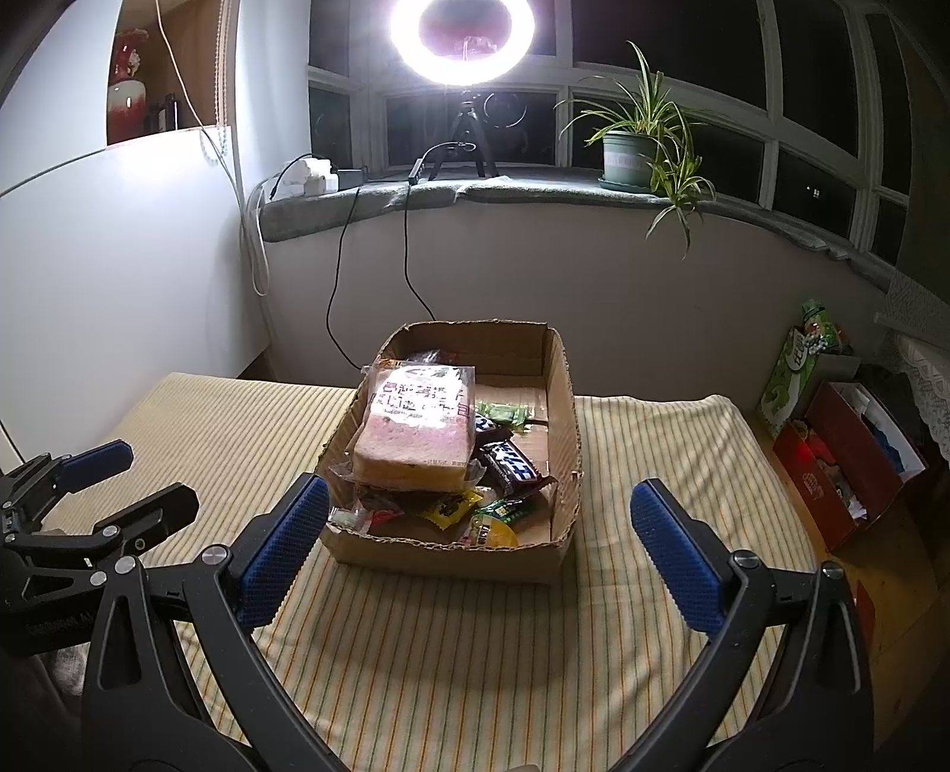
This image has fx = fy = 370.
gripper aperture needed for the pink label? In centimeters, please. Answer: 8.2 cm
Nearer to camera: the cardboard box, or the potted plant? Answer: The cardboard box
Figure out whether the pink label or the striped cloth is nearer the camera. Answer: The striped cloth
